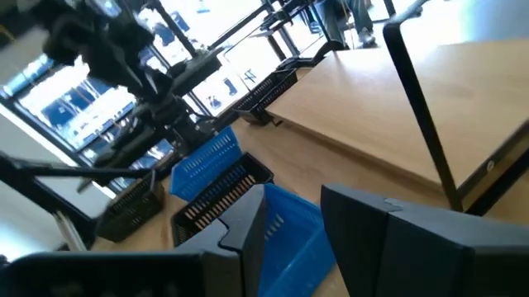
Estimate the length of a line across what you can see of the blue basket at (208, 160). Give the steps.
True size ~ 17.3 cm
Opposite edges: (171, 193), (235, 137)
Size in the image = sqrt((235 - 171)**2 + (193 - 137)**2) = 85 px
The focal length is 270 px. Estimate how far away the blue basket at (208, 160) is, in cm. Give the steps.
Depth = focal length * true size / size in the image = 270 * 17.3 / 85 = 55.0 cm
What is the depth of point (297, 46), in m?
3.491
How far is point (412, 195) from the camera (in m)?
0.267
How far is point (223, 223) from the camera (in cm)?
7.0
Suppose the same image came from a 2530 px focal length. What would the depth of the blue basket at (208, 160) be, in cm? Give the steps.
Depth = focal length * true size / size in the image = 2530 * 17.3 / 85 = 514.9 cm
